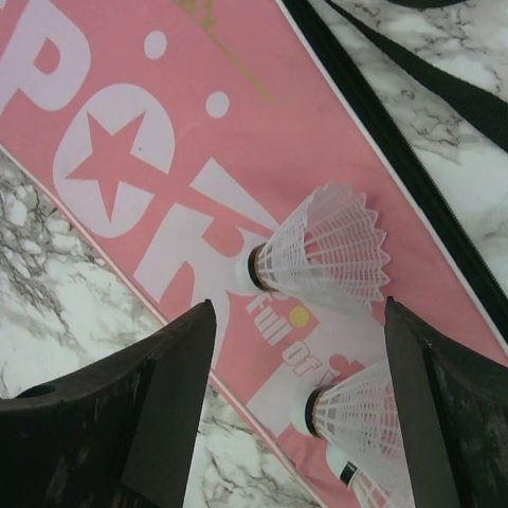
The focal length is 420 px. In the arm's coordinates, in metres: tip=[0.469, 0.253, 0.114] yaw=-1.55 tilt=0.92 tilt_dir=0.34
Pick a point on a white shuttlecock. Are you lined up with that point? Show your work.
White shuttlecock: pixel (324, 228)
Spot straight below the gripper: (358, 290)
Offset right in the image ≈ -0.018 m
Offset up in the image ≈ 0.033 m
Image right, in the arm's axes = (cos(yaw), sin(yaw)) = (cos(-1.55), sin(-1.55)) = (0.021, -1.000)
Image up, in the arm's axes = (-sin(yaw), cos(yaw)) = (1.000, 0.021)
Move = offset right × image right + offset up × image up = -0.018 × (0.021, -1.000) + 0.033 × (1.000, 0.021) = (0.033, 0.019) m
Goal = tip + move = (0.469, 0.253) + (0.033, 0.019) = (0.502, 0.272) m
Distance to move = √(0.033² + 0.019²) = 0.038 m
Lined up (within 0.02 m)? 0.038 ≥ 0.02, so no
